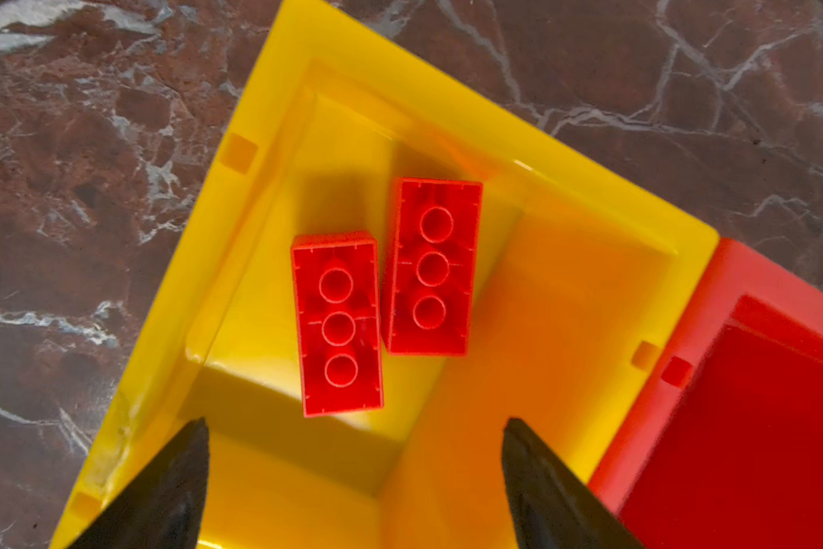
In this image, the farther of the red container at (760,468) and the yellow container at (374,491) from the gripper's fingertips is the red container.
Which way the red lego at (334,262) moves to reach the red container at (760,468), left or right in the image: right.
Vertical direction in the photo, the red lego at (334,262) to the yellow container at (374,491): down.
